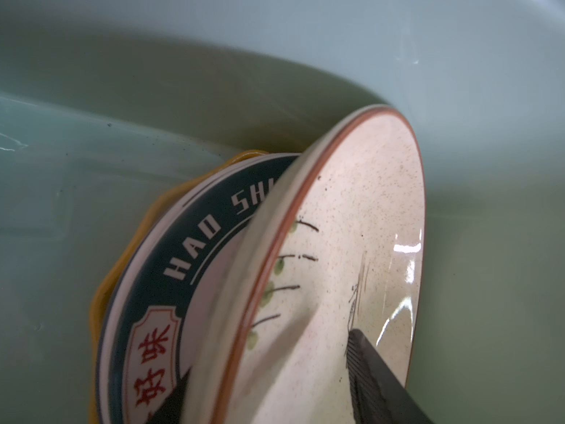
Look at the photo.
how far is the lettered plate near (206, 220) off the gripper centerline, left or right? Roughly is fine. 4 centimeters to the left.
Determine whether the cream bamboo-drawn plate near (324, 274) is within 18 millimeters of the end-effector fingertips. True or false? False.
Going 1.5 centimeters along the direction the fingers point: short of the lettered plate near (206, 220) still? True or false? True.
